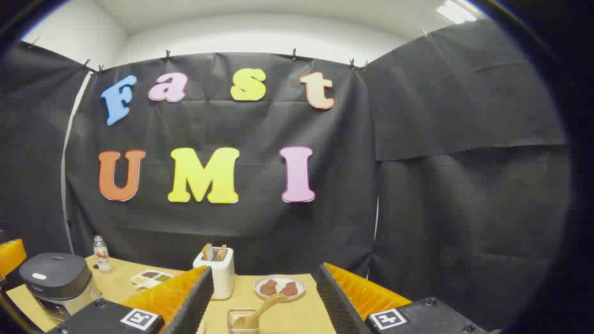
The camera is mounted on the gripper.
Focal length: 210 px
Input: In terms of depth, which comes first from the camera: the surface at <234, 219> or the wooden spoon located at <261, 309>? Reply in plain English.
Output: Of the surface at <234, 219> and the wooden spoon located at <261, 309>, the one in front from the camera's view is the wooden spoon located at <261, 309>.
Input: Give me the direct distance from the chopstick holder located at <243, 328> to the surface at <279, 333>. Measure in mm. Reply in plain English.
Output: The distance separating the chopstick holder located at <243, 328> and the surface at <279, 333> is roughly 141 mm.
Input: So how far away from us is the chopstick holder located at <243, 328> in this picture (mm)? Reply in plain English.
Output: Seen from the camera, the chopstick holder located at <243, 328> lies at a depth of 327 mm.
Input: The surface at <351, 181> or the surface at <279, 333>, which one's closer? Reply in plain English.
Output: Between the surface at <279, 333> and the surface at <351, 181>, the one more in the foreground is the surface at <279, 333>.
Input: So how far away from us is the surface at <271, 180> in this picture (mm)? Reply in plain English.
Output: The camera sees the surface at <271, 180> at a depth of 987 mm.
